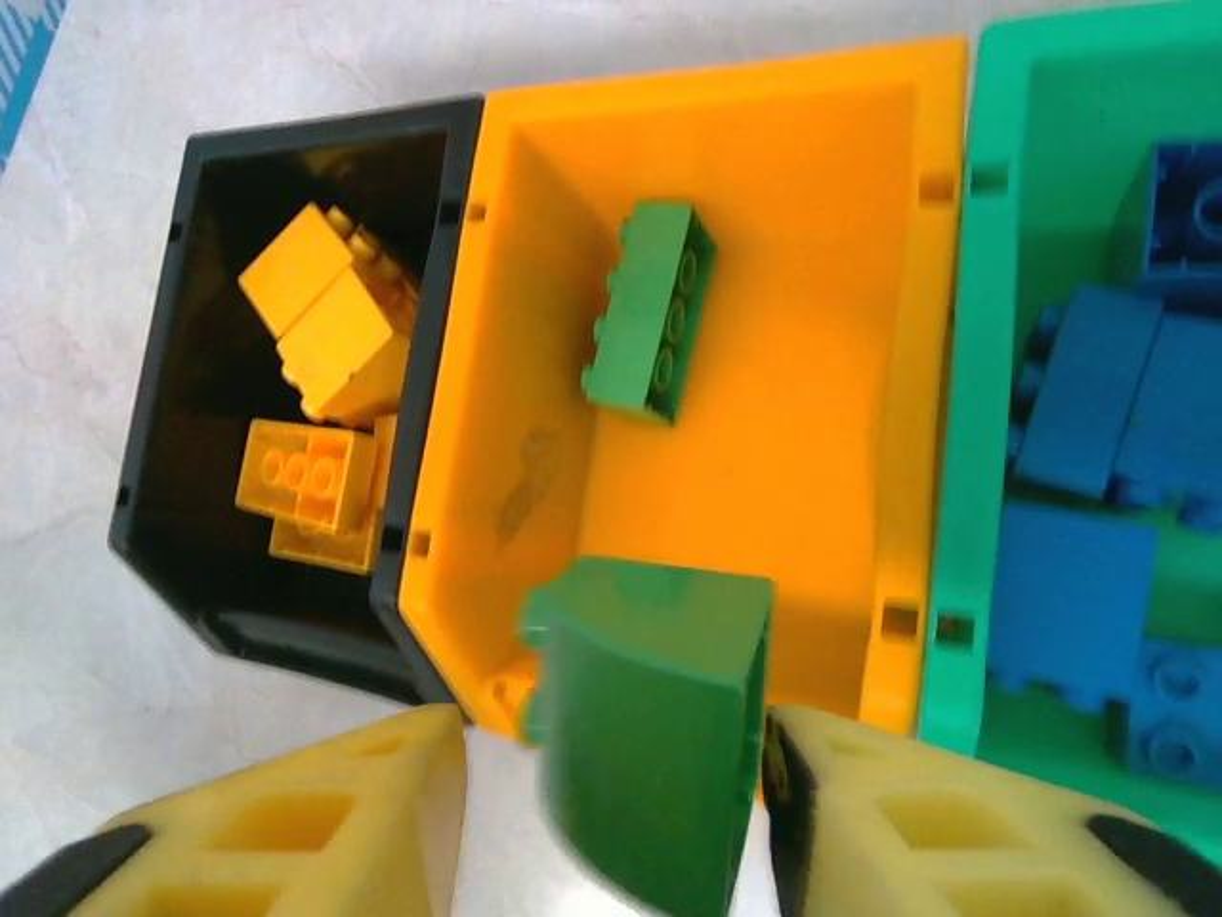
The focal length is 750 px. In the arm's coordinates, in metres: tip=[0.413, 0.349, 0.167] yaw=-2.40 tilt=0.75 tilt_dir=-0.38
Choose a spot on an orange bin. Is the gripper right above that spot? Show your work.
Orange bin: at (764, 86)
Where the gripper would land: (614, 744)
Offset right in the image ≈ 0.014 m
Offset up in the image ≈ 0.135 m
Image right, in the arm's axes = (cos(yaw), sin(yaw)) = (cos(-2.40), sin(-2.40)) = (-0.737, -0.675)
Image up, in the arm's axes = (-sin(yaw), cos(yaw)) = (0.675, -0.737)
Move = offset right * image right + offset up * image up = 0.014 * (-0.737, -0.675) + 0.135 * (0.675, -0.737) = (0.081, -0.109) m
New position = tip + move = (0.413, 0.349) + (0.081, -0.109) = (0.494, 0.240) m
Length of the move = sqrt(0.081^2 + (-0.109)^2) = 0.136 m
Lined up (within 0.02 m)? 0.136 >= 0.02, so no
